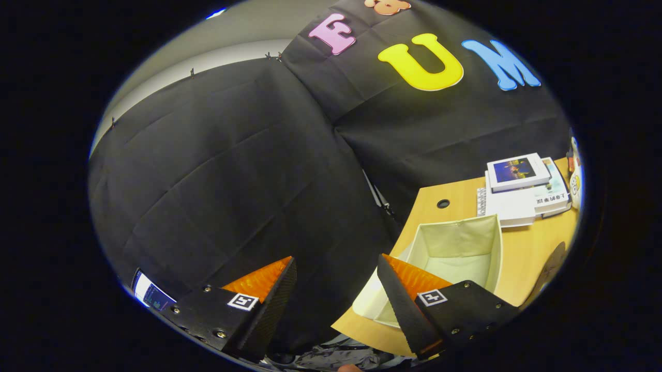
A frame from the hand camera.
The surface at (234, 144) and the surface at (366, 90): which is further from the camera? The surface at (366, 90)
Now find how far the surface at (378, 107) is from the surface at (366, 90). 11 centimetres
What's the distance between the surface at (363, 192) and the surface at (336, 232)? 30 centimetres
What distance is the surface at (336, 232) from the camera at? 84 centimetres
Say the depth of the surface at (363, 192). 96 centimetres
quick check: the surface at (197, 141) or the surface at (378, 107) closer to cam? The surface at (197, 141)
